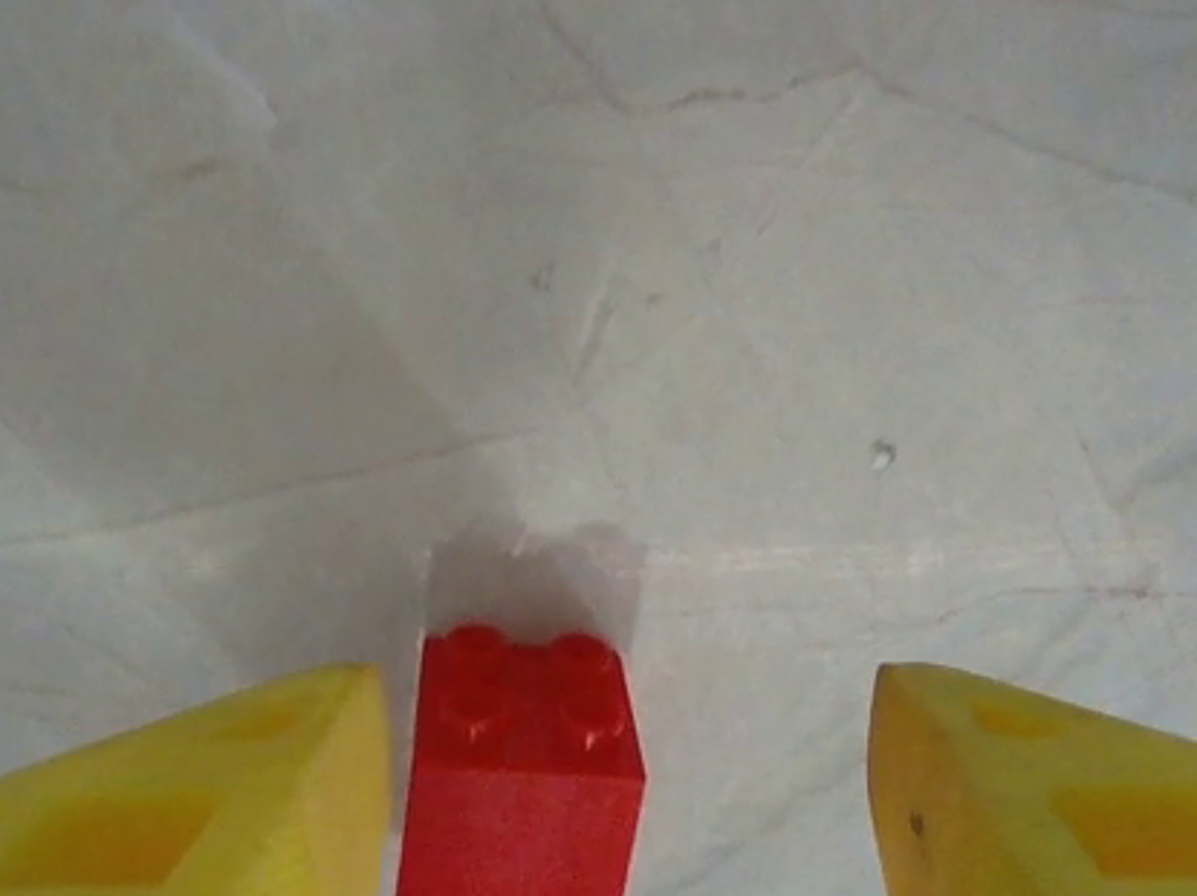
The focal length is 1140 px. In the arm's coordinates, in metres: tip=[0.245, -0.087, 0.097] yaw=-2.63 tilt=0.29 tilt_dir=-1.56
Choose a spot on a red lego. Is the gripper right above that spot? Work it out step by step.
Red lego: at (524, 810)
Going straight down, the gripper lands at: (548, 422)
Error right in the picture ≈ -0.006 m
Error up in the picture ≈ -0.046 m
Picture right, in the arm's axes = (cos(yaw), sin(yaw)) = (cos(-2.63), sin(-2.63)) = (-0.872, -0.490)
Picture up, in the arm's axes = (-sin(yaw), cos(yaw)) = (0.490, -0.872)
Move = error right × picture right + error up × picture up = -0.006 × (-0.872, -0.490) + (-0.046) × (0.490, -0.872) = (-0.017, 0.043) m
New position = tip + move = (0.245, -0.087) + (-0.017, 0.043) = (0.228, -0.044) m
Length of the move = √((-0.017)² + 0.043²) = 0.046 m
Lined up (within 0.02 m)? 0.046 ≥ 0.02, so no
